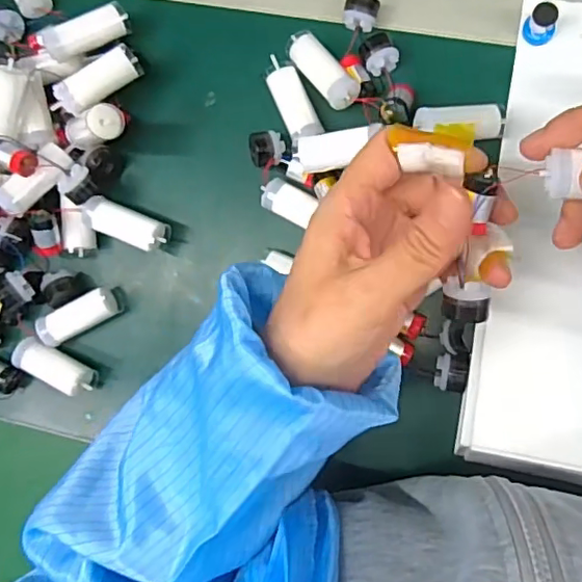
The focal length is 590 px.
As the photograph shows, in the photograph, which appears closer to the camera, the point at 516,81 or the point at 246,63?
the point at 516,81

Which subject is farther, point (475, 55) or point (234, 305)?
point (475, 55)

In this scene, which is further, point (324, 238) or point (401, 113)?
point (401, 113)

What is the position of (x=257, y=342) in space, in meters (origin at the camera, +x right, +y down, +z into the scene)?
(-0.013, 0.020, 0.241)

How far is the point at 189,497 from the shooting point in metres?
0.278

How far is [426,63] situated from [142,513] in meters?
0.292

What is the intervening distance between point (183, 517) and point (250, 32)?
0.960 feet

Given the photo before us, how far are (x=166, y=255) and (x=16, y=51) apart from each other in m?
0.159

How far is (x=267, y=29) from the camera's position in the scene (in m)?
0.382

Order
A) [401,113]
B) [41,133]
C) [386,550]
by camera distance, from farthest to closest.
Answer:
[41,133] > [401,113] > [386,550]

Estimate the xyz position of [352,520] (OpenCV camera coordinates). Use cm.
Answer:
(3.0, 10.6, 28.8)

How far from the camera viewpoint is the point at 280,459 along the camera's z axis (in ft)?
0.803

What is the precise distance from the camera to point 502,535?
237mm

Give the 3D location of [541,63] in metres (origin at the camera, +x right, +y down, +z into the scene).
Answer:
(0.152, -0.138, 0.336)

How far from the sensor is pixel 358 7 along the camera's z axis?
1.142ft

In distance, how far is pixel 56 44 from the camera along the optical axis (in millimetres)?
369

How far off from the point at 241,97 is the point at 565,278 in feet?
0.768

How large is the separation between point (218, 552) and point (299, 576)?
4.9cm

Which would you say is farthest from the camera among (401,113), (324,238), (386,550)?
(401,113)

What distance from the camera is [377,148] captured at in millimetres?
252

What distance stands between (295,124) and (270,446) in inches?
7.89

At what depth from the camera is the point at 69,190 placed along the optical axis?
0.369m

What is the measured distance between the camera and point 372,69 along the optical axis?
0.352m
